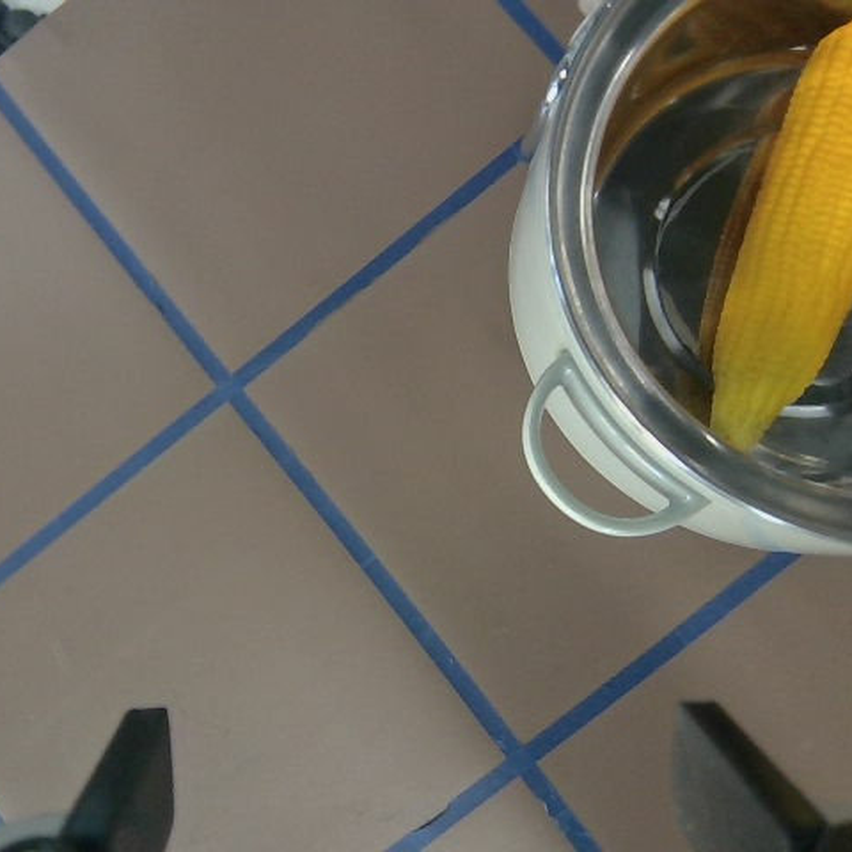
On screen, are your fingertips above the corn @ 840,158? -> no
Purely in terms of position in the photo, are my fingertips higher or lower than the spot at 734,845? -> higher
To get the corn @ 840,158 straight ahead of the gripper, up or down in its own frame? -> up
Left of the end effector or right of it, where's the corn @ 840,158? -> right
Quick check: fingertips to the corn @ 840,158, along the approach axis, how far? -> 6.9 inches
